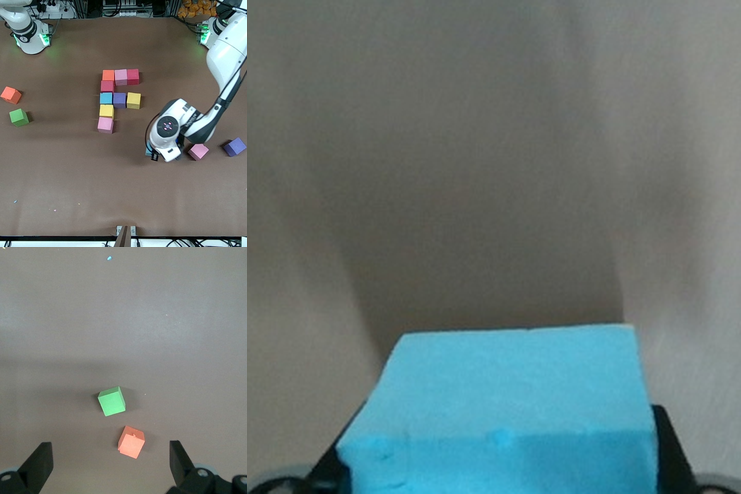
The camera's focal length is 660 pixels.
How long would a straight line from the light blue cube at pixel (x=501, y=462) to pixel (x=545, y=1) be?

About 11.2 centimeters

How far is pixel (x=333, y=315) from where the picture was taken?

About 19.3 centimeters

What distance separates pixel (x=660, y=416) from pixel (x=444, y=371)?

About 5.0 centimeters

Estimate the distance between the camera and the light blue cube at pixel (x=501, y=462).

About 12.1 centimeters

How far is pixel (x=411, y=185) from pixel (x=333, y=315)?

About 4.4 centimeters

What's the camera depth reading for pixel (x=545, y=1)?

About 16.7 centimeters

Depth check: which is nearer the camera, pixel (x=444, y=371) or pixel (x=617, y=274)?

Pixel (x=444, y=371)

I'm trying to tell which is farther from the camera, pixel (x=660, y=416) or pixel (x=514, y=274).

Pixel (x=514, y=274)

